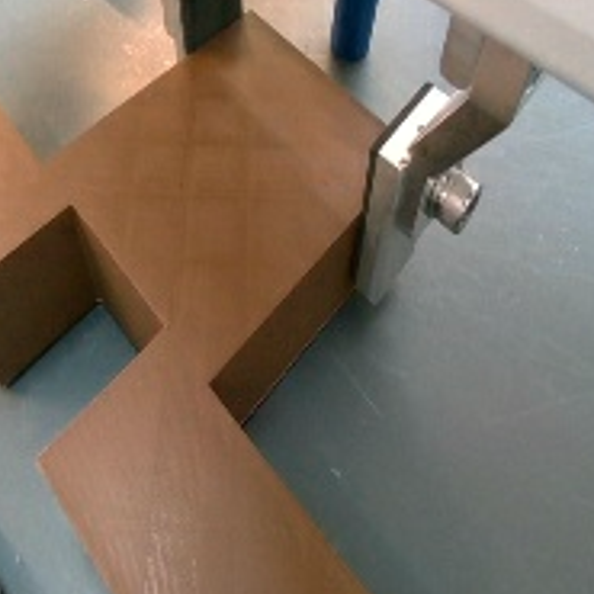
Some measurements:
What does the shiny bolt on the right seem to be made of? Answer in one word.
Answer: Metal
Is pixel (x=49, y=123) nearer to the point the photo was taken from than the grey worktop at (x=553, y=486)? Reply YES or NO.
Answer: NO
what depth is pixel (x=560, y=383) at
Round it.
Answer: about 6 inches
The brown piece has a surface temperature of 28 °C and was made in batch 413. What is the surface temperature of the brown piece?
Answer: The brown piece has a surface temperature of 28 °C.
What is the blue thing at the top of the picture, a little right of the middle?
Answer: It looks like the end of a blue rod or peg.
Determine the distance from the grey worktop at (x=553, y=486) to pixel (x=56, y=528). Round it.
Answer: about 5 inches
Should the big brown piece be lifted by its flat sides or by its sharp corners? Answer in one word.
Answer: Sides
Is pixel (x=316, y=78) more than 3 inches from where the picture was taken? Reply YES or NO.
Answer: YES
